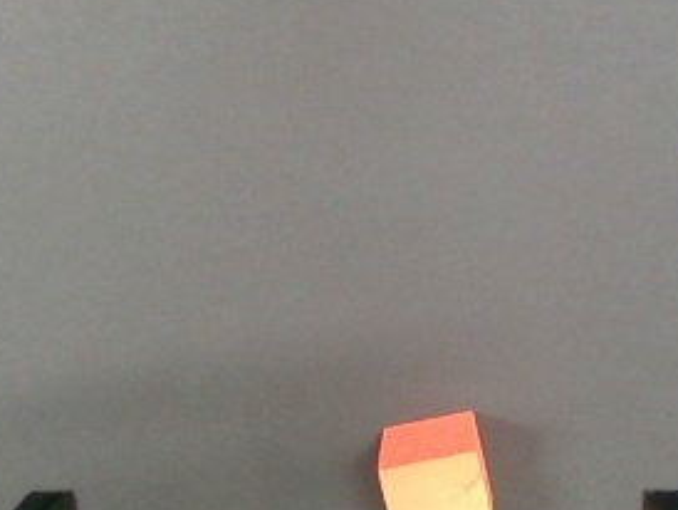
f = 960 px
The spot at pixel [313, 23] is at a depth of 57.9 cm.
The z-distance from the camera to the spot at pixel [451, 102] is 58.2 cm.
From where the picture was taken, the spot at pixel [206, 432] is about 65.0 cm away.
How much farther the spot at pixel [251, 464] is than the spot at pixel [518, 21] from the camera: 8.6 cm.
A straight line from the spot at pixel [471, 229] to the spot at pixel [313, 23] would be 16.1 cm long.
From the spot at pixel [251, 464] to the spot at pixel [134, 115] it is 24.1 cm.
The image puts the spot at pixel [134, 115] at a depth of 60.4 cm.
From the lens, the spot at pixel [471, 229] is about 59.9 cm away.
